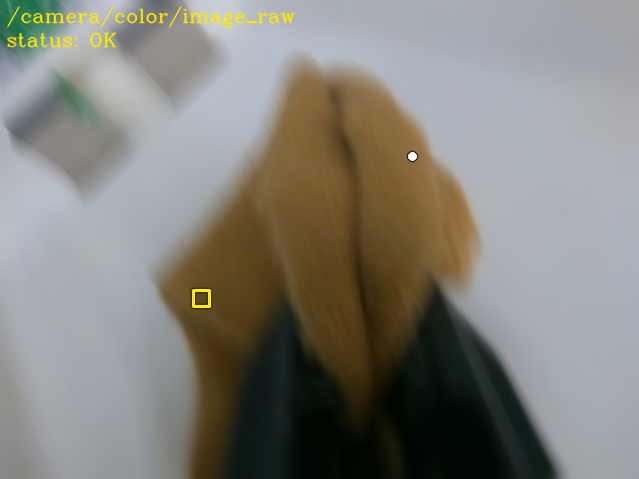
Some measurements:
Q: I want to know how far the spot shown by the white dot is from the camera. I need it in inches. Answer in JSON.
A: {"value_in": 2.7}
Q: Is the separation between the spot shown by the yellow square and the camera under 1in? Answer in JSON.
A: {"value": false}
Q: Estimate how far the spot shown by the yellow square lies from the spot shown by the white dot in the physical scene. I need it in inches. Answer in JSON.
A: {"value_in": 2.3}
